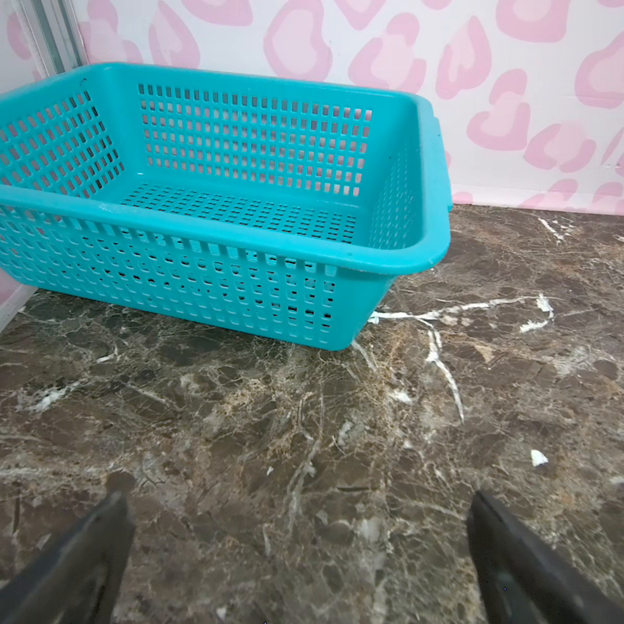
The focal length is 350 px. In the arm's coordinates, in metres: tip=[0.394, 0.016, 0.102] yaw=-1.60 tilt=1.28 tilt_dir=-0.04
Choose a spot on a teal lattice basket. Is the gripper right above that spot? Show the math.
Teal lattice basket: at (155, 281)
Where the gripper would land: (285, 593)
Offset right in the image ~ -0.087 m
Offset up in the image ~ 0.146 m
Image right, in the arm's axes = (cos(yaw), sin(yaw)) = (cos(-1.60), sin(-1.60)) = (-0.029, -1.000)
Image up, in the arm's axes = (-sin(yaw), cos(yaw)) = (1.000, -0.029)
Move = offset right * image right + offset up * image up = -0.087 * (-0.029, -1.000) + 0.146 * (1.000, -0.029) = (0.149, 0.083) m
Goal = tip + move = (0.394, 0.016) + (0.149, 0.083) = (0.543, 0.099) m
Length of the move = sqrt(0.149**2 + 0.083**2) = 0.171 m
Lined up (within 0.02 m)? 0.171 >= 0.02, so no
